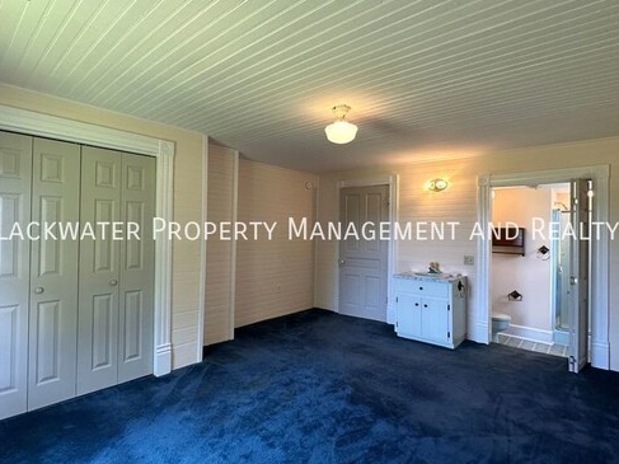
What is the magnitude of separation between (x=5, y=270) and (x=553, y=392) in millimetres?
4605

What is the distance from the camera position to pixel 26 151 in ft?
8.39

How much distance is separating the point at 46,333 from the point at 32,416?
593 mm

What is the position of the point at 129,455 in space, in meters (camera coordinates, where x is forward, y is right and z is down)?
(2.18, -1.14, 1.40)

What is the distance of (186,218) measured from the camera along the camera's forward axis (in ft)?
11.7

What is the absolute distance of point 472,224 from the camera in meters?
4.62

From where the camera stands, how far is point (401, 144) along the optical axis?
403 cm

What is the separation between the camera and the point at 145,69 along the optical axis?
2226 millimetres

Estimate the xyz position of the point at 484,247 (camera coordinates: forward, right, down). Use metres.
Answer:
(4.53, 2.22, 0.19)

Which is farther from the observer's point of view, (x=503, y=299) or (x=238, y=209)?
(x=503, y=299)

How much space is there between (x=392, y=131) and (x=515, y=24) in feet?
5.99

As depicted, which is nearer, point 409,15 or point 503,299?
point 409,15

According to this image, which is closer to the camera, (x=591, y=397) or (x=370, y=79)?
(x=370, y=79)

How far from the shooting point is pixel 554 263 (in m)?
5.48

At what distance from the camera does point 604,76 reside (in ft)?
7.48

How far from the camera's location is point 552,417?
2790 mm

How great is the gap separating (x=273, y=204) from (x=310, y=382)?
288cm

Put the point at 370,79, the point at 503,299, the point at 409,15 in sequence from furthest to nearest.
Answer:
the point at 503,299 > the point at 370,79 > the point at 409,15

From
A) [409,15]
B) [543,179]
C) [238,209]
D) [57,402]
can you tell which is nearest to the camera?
[409,15]

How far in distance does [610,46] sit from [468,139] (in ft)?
6.19

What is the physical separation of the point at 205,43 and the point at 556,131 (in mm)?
3371

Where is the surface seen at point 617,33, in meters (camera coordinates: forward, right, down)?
(1.78, 1.53, -0.99)

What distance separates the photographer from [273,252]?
18.0ft
